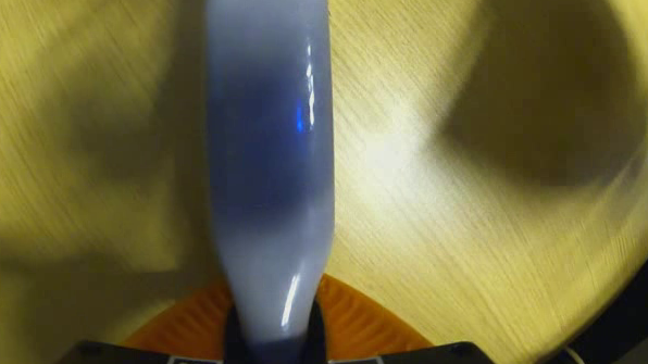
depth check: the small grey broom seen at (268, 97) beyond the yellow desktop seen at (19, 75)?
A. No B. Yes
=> A.
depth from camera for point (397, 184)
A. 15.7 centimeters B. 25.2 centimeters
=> A.
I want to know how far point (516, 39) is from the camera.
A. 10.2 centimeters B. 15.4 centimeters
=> B.
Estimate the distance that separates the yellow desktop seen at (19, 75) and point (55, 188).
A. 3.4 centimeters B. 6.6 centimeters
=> B.
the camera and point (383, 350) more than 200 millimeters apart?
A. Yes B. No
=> B.
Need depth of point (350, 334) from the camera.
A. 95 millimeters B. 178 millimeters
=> A.
